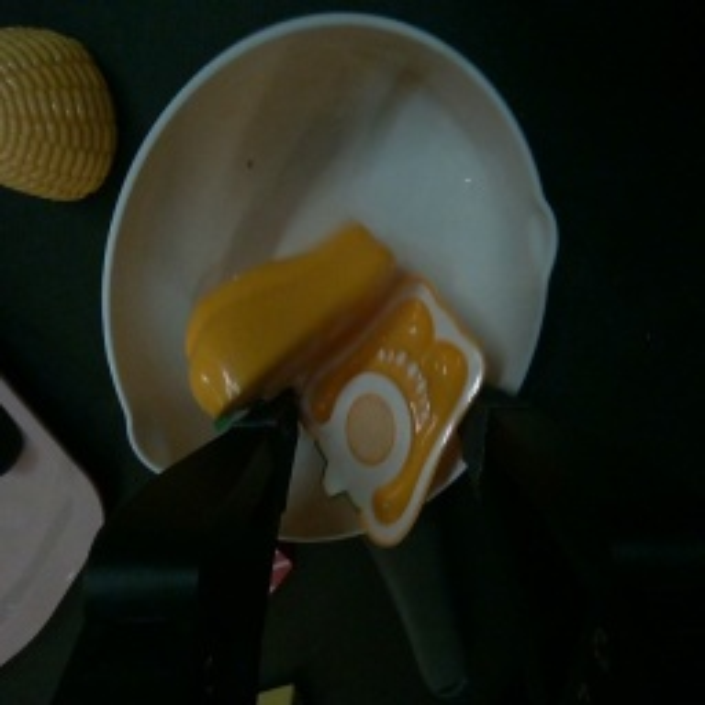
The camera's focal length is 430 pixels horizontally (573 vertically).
Q: depth from camera for the white bowl at x=320, y=177
Give it in inches. Round it.
A: 5
Q: ok so the point at x=367, y=609 and the point at x=100, y=70, which one is further away from the camera in this shot
A: point at x=367, y=609
Q: From this vantage point, how far off is the point at x=293, y=684? Give it in inches. Round it.
A: 8
